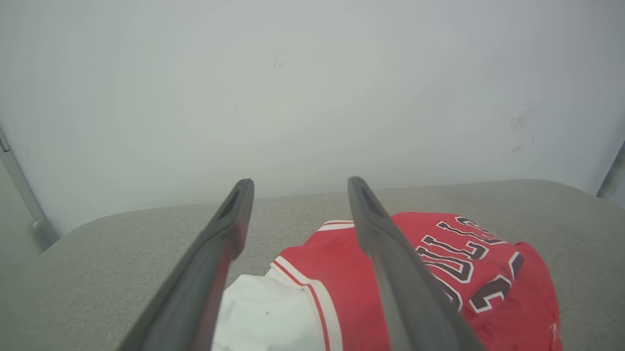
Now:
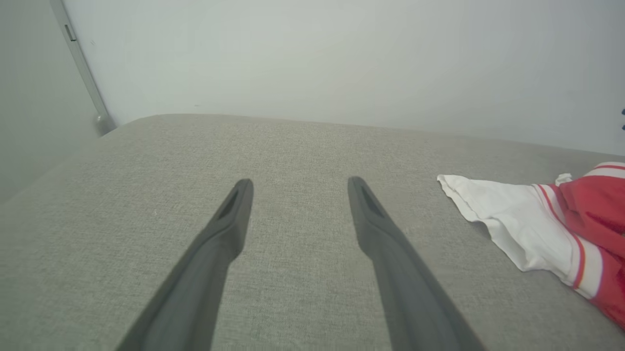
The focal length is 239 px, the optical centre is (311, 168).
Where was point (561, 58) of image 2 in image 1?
[450, 111]
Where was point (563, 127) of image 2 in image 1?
[470, 161]
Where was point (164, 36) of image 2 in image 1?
[104, 138]
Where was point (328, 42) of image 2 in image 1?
[263, 126]
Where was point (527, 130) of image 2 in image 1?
[442, 169]
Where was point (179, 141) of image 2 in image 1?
[127, 248]
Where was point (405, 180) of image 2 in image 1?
hidden
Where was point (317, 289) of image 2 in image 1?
out of view
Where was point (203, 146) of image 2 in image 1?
[152, 249]
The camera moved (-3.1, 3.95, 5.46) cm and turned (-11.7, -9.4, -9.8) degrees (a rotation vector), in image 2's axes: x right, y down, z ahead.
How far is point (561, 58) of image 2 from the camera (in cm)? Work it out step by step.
In image 1: (450, 111)
Lens distortion: too large to triangulate
Depth ≈ 49.5 cm
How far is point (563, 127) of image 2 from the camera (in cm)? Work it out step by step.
In image 1: (470, 161)
Lens distortion: too large to triangulate
Depth ≈ 58.3 cm
